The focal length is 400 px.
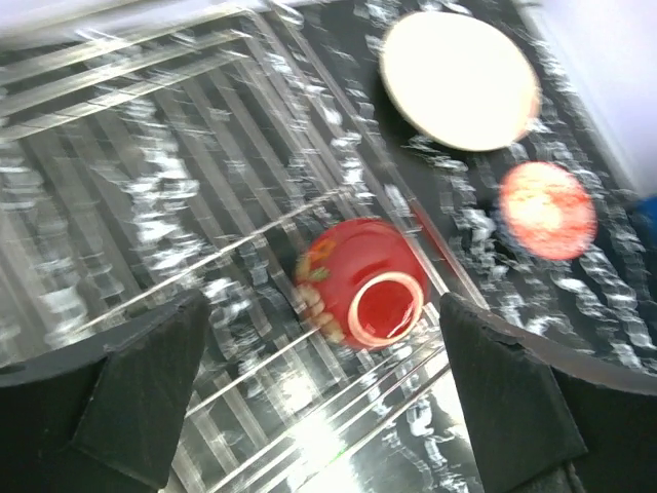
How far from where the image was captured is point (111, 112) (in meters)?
0.42

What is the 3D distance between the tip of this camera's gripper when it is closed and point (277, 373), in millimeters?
261

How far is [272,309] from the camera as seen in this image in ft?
1.32

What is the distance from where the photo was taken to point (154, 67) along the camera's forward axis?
445mm

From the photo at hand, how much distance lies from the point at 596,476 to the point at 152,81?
0.50 metres

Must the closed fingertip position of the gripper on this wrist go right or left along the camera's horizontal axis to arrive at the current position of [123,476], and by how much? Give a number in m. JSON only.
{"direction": "left", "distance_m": 0.044}

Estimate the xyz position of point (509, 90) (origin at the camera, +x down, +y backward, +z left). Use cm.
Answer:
(-21.3, -53.1, -24.0)

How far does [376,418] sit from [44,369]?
1.199ft

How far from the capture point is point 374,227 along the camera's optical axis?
1.109ft

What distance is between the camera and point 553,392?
76 mm

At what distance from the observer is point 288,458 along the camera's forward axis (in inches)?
14.46

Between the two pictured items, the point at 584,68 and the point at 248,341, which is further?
the point at 584,68

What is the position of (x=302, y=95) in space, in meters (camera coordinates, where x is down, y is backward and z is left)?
(-0.186, -0.479, 0.033)

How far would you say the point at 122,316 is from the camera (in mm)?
368

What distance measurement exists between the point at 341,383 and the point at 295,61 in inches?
15.01

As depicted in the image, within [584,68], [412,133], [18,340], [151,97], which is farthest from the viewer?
[584,68]

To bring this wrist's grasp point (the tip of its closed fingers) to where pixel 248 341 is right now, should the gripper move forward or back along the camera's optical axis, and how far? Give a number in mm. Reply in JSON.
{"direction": "forward", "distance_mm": 238}

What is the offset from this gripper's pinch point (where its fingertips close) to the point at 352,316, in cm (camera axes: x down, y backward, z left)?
(3.1, -15.6, -1.9)

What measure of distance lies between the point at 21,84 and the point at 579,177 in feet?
2.22

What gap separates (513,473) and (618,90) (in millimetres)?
725

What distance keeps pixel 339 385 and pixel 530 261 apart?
0.922ft

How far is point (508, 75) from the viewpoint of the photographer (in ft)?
1.77

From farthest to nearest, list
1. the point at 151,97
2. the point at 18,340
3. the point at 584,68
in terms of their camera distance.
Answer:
the point at 584,68 > the point at 151,97 > the point at 18,340

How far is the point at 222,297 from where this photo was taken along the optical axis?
393 millimetres

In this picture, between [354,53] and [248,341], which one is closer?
[248,341]

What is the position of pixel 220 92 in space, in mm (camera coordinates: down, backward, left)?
(-180, -455, 125)

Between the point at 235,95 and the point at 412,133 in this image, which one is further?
the point at 412,133
